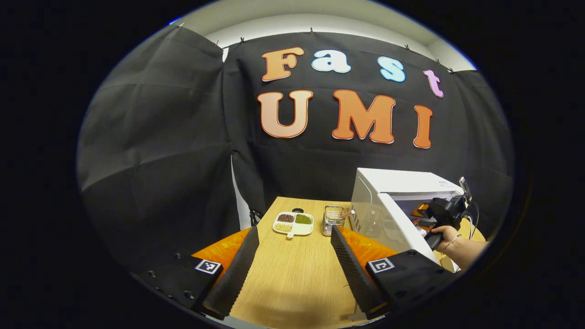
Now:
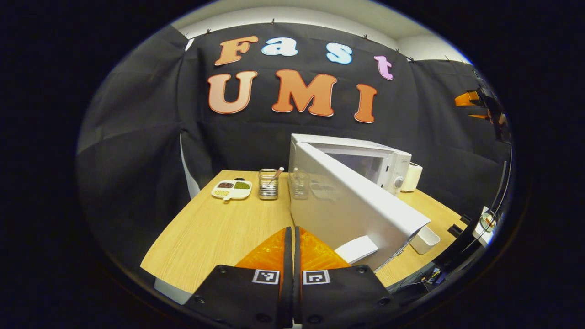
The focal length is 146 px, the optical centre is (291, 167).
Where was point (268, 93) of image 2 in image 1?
[327, 116]
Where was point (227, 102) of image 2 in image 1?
[282, 125]
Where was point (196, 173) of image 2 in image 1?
[247, 195]
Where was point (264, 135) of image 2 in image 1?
[324, 162]
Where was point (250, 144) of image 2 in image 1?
[308, 170]
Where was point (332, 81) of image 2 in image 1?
[391, 103]
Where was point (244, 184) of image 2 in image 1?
[305, 218]
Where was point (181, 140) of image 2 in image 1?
[232, 161]
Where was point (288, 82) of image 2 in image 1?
[347, 104]
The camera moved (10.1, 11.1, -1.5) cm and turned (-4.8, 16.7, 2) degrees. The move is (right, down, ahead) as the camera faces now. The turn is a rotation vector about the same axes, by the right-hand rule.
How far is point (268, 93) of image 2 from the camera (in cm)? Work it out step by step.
Match in image 1: (327, 116)
Lens distortion: too large to triangulate
Estimated depth: about 72.9 cm
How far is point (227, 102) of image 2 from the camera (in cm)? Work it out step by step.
Match in image 1: (282, 125)
Lens distortion: too large to triangulate
Estimated depth: about 72.8 cm
